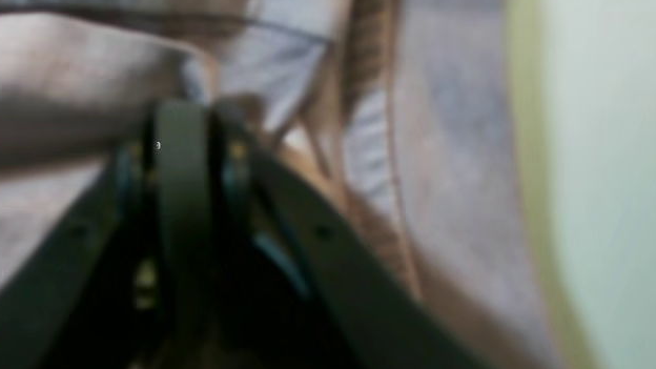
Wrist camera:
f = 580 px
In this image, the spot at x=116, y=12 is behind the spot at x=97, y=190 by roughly 2.1 cm.
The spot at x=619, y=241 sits 14.1 cm from the camera.
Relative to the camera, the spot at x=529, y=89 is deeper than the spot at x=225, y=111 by 2.5 cm.
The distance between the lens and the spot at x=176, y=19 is 11.3 cm.
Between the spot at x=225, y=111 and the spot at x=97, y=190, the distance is 3.3 cm.
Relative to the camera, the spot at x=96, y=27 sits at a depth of 10.8 cm.
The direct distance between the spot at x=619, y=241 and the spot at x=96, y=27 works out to 12.0 cm.
